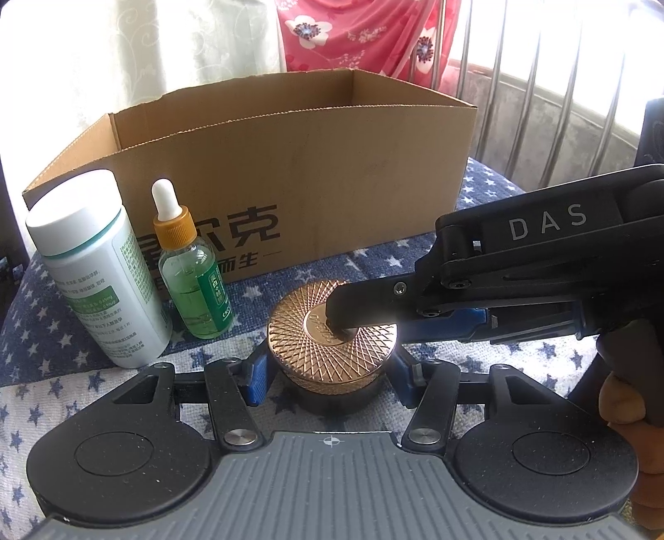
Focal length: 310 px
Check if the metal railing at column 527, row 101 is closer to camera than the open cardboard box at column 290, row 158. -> no
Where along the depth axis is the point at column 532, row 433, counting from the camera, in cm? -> approximately 5.4 centimeters
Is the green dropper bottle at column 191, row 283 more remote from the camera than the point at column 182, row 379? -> yes
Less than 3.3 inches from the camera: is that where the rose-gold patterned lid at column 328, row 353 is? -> no
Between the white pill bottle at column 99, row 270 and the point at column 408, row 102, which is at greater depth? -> the point at column 408, row 102
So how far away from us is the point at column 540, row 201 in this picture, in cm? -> approximately 6.0 centimeters
